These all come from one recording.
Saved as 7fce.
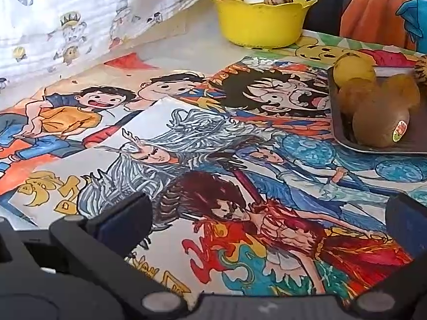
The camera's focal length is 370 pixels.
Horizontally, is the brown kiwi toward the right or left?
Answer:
Right.
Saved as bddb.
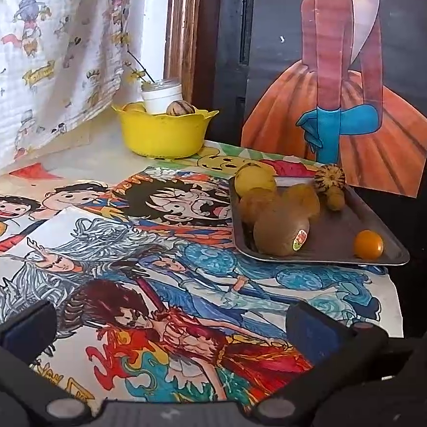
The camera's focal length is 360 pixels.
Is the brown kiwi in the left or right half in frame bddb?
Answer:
Right.
